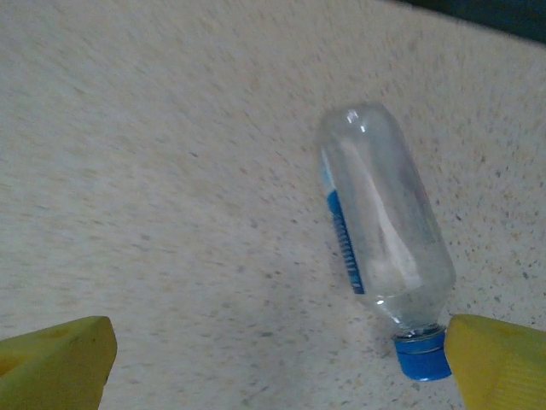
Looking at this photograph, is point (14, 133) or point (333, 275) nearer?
point (333, 275)

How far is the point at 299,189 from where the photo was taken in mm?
243

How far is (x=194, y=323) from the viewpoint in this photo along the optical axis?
225mm

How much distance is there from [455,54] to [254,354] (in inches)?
10.78

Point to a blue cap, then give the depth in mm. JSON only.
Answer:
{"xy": [422, 355], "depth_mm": 182}

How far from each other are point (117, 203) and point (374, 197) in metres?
0.180

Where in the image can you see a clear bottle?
[384, 225]

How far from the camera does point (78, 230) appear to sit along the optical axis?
0.240 m

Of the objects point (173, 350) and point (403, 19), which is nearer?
point (173, 350)

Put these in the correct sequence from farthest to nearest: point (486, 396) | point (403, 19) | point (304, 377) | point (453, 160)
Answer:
point (403, 19) → point (453, 160) → point (304, 377) → point (486, 396)

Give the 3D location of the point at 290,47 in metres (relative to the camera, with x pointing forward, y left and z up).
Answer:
(0.269, -0.013, 0.130)

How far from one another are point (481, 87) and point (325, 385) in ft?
0.817

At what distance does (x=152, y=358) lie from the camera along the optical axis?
0.723 feet

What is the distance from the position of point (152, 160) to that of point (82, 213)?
0.064m

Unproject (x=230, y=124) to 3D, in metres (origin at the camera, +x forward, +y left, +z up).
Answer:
(0.255, 0.033, 0.064)

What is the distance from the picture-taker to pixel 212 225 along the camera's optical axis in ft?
0.784

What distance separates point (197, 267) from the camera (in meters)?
0.233

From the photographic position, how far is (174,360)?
22.0cm

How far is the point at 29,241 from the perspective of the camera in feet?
0.785
